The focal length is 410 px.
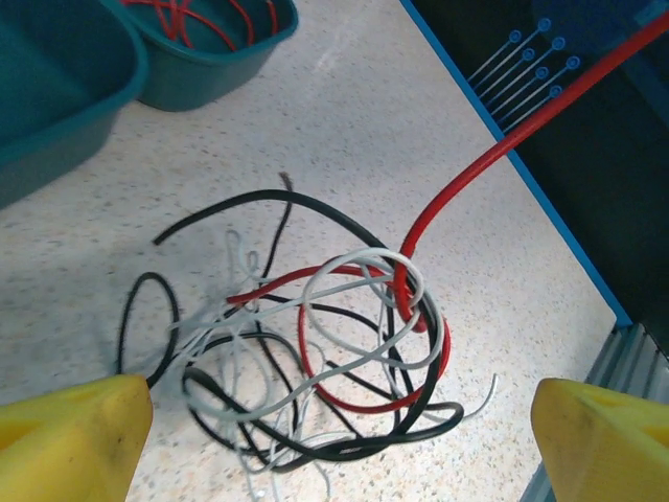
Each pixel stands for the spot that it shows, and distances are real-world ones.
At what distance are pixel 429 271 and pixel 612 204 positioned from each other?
0.409 m

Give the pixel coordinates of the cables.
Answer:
(314, 356)

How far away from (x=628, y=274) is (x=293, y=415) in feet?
1.995

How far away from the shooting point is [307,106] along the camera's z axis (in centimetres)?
39.3

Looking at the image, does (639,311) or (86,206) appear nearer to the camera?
(86,206)

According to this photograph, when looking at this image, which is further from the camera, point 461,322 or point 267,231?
point 461,322

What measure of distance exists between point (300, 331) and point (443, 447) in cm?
13.9

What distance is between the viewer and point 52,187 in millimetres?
225

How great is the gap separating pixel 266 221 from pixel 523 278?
1.079 feet

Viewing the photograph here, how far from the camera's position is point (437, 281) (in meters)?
0.381

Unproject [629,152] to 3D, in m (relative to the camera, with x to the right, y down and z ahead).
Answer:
(0.422, -0.140, 0.575)

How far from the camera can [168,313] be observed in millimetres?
229

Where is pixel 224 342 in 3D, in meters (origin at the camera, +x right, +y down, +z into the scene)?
(-0.065, 0.054, 0.239)

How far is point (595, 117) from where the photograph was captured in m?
0.592

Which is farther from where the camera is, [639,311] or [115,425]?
[639,311]

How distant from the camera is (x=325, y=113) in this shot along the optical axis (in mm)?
405

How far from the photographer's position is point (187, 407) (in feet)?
0.695

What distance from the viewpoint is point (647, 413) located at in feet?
0.238
